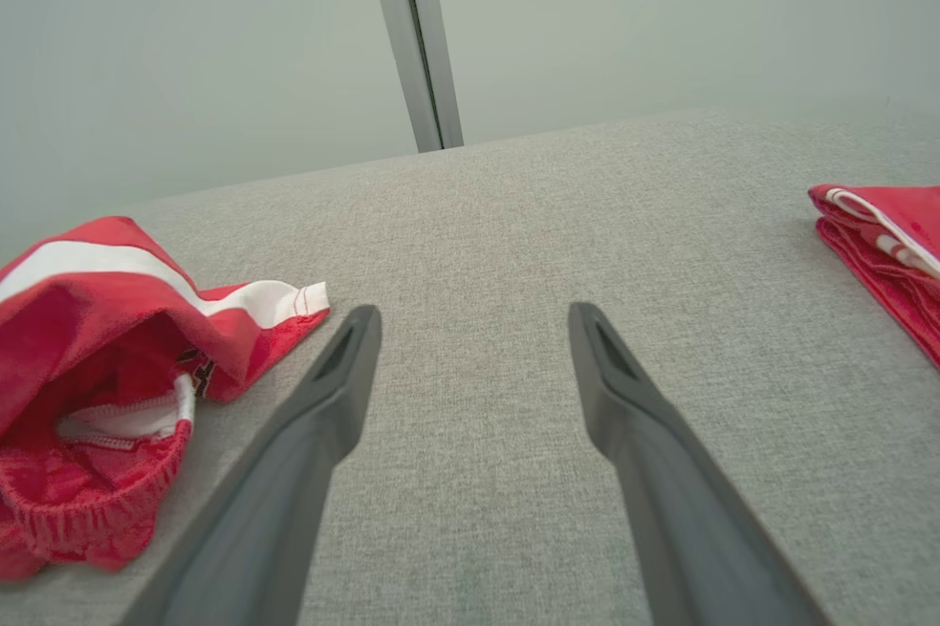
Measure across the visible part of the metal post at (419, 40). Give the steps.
True size: about 7.6 cm
Opposite edges: (391, 47), (445, 34)
Apparent size = sqrt((445 - 391)^2 + (47 - 34)^2) = 56 px
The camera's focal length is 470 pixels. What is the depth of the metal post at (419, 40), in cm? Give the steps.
Depth = focal length * true size / apparent size = 470 * 7.6 / 56 = 63.8 cm
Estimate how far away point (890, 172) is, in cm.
27.8
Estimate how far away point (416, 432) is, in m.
0.192
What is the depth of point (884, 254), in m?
0.206
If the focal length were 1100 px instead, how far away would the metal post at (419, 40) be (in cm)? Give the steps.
Depth = focal length * true size / apparent size = 1100 * 7.6 / 56 = 149.3 cm
